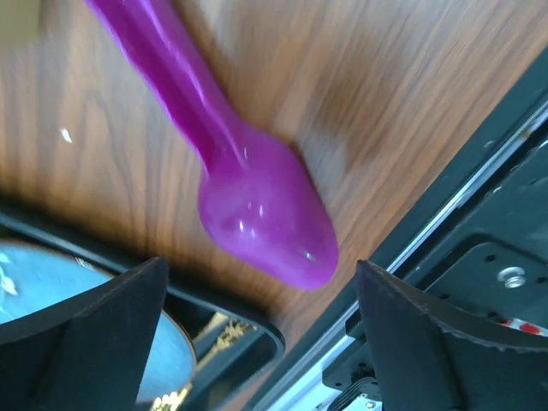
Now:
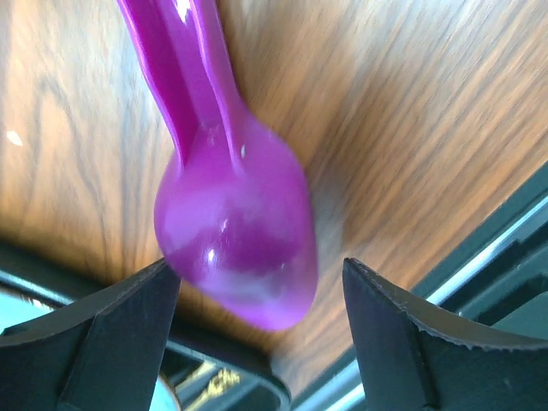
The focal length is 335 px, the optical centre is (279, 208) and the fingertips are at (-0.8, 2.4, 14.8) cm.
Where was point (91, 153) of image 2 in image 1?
[123, 146]
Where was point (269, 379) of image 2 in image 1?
[270, 330]
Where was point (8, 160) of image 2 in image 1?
[60, 154]
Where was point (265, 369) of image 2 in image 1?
[266, 321]
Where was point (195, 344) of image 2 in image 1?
[208, 298]
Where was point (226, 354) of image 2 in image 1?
[234, 308]
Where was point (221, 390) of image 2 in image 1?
[228, 344]
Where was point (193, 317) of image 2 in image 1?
[204, 278]
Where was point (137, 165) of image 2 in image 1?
[158, 153]
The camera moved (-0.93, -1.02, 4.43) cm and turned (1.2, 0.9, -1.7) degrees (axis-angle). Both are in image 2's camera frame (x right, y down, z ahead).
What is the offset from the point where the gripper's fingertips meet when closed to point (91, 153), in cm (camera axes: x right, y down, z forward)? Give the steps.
Match in image 1: (123, 146)
Lens distortion: small
Without the rotation = (123, 146) rotated by (-1.2, -0.9, 1.7) degrees = (119, 148)
Parallax in x = 119 - 91 = 28 px
Pixels from centre = 119 - 279 = -160 px
Depth = (focal length * move right - pixels from centre * move ahead) / parallax = (335 * (-0.93) - (-160) * 4.43) / 28 = (-311.55 - (-708.8)) / 28 = 397.25 / 28 = 14.2 cm
Right of the camera = (x - centre x) * depth / focal length = (91 - 279) * 14.2 / 335 = -8.0 cm
Down from the camera = (y - centre y) * depth / focal length = (153 - 208) * 14.2 / 335 = -2.3 cm
From the fingertips = (right, down, depth) - fingertips = (-8.0, -2.3, 14.2) - (-0.8, 2.4, 14.8) = (-7.2, -4.7, -0.6) cm
Between the fingers? no
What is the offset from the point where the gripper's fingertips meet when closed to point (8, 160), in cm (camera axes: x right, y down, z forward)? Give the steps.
Match in image 1: (60, 154)
Lens distortion: small
Without the rotation = (60, 154) rotated by (-1.2, -0.9, 1.7) degrees = (55, 154)
Parallax in x = 55 - 8 = 47 px
Pixels from centre = 55 - 279 = -224 px
Depth = (focal length * move right - pixels from centre * move ahead) / parallax = (335 * (-0.93) - (-224) * 4.43) / 47 = (-311.55 - (-992.32)) / 47 = 680.77 / 47 = 14.5 cm
Right of the camera: about -11.9 cm
Down from the camera: about -2.1 cm
From the fingertips = (right, down, depth) - fingertips = (-11.9, -2.1, 14.5) - (-0.8, 2.4, 14.8) = (-11.1, -4.5, -0.3) cm
Between the fingers? no
